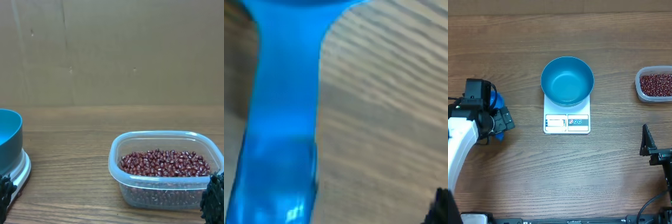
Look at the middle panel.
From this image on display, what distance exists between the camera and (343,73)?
163mm

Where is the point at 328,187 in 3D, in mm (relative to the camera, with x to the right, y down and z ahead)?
(-4, 34, 177)

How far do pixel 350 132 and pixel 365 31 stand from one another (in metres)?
0.044

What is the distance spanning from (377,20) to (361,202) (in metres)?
0.081

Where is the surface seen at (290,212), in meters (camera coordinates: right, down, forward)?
(-0.014, 0.030, 0.118)

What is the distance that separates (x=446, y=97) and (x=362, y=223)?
68mm

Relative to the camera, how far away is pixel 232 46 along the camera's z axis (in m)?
0.147

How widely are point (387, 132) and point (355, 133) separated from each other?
14 millimetres

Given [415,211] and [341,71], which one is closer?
[341,71]

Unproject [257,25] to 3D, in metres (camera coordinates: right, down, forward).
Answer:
(-0.021, -0.023, 0.101)

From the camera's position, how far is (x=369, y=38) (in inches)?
6.34

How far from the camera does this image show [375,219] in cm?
18.8

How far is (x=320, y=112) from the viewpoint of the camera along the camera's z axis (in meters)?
0.165

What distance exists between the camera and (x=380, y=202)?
186mm

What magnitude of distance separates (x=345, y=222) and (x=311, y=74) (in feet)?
0.319

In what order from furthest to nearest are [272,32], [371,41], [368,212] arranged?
[368,212] > [371,41] > [272,32]

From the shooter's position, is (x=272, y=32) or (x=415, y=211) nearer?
(x=272, y=32)

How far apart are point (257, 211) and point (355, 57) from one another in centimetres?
7.7

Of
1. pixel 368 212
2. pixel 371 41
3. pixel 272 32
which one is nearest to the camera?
pixel 272 32

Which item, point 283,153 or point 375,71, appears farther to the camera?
point 375,71

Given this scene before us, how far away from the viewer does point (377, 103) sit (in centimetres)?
17.0

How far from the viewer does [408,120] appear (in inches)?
6.95

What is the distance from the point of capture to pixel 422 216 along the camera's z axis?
19.3 centimetres
